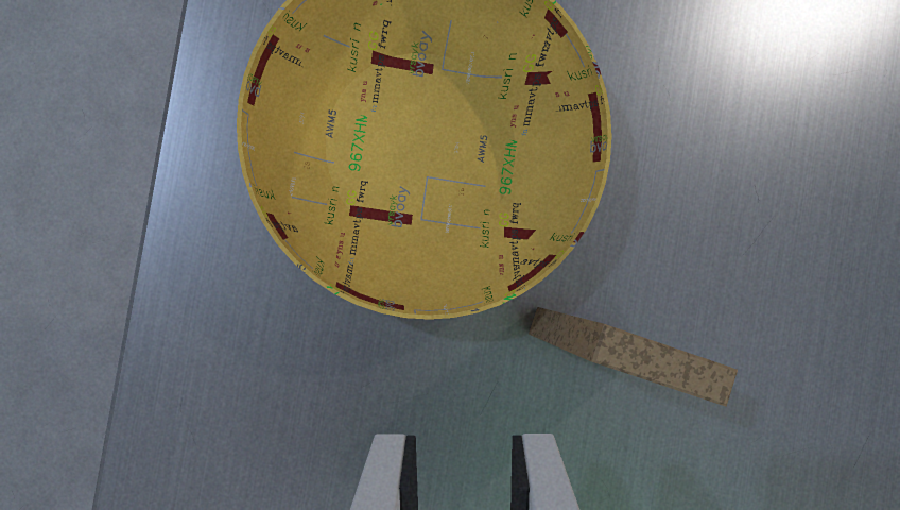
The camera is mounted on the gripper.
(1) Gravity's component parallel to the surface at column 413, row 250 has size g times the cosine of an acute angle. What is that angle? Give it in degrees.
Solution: 50°
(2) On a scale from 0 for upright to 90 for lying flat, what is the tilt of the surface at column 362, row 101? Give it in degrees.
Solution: 90°
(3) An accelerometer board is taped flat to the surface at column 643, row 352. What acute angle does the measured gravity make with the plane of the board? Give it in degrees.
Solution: 90°
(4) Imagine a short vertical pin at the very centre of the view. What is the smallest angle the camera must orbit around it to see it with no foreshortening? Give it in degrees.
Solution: 83°
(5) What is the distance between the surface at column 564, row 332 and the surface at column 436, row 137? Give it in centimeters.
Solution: 8 cm
